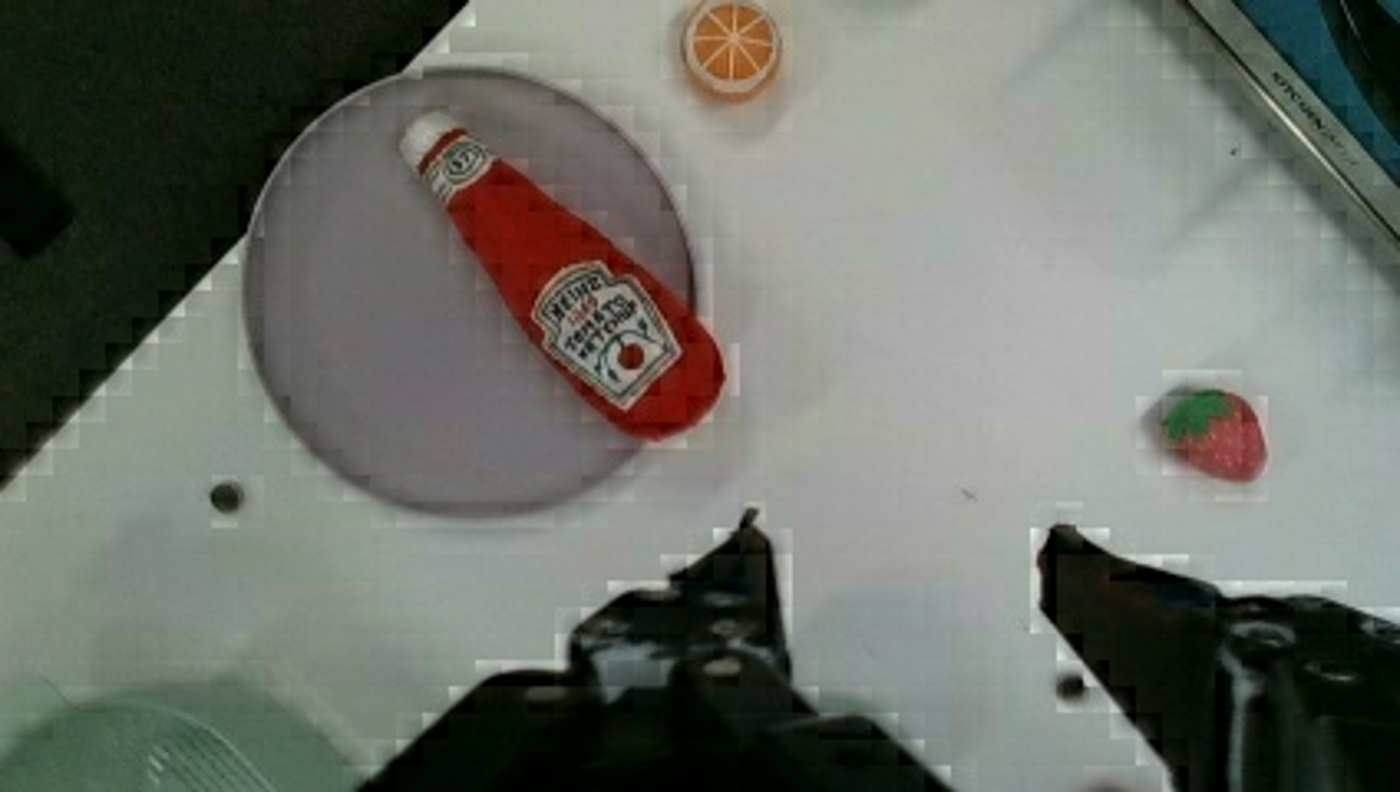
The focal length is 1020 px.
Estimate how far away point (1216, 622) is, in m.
0.129
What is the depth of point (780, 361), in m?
0.553
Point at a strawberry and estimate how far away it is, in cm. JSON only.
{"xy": [1213, 433], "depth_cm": 56.6}
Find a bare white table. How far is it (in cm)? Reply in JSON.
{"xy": [926, 298], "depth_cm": 55.8}
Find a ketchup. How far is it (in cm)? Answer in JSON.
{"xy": [569, 282], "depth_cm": 50.0}
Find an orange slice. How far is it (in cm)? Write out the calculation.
Pixel: (731, 44)
Endpoints: (685, 51), (777, 51)
Size in pixels = 777 - 685 = 92 px
True size ≈ 4.8 cm
Depth = focal length × true size / size in pixels = 1020 × 4.8 / 92 = 53.2 cm
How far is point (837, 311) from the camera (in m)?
0.553
